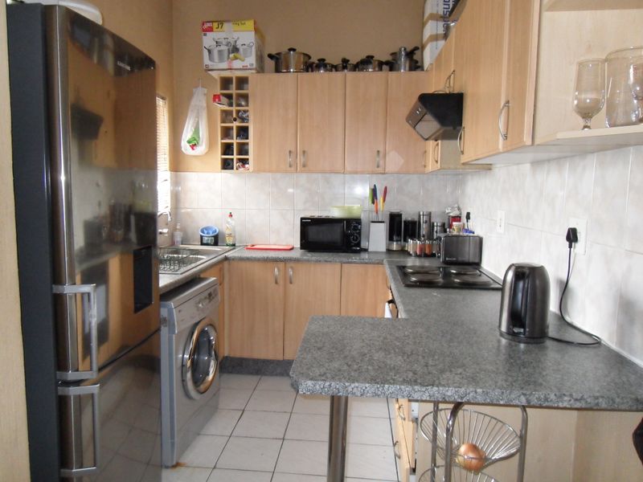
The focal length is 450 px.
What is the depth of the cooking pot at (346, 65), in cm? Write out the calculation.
Edges: (335, 65), (355, 65)
Physical size ≈ 15.2 cm
Apparent size = 355 − 335 = 20 px
Distance = focal length × physical size / apparent size = 450 × 15.2 / 20 = 342.0 cm
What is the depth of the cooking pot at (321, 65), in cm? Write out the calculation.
Edges: (307, 66), (335, 66)
Physical size ≈ 21.8 cm
Apparent size = 335 − 307 = 28 px
Distance = focal length × physical size / apparent size = 450 × 21.8 / 28 = 350.4 cm
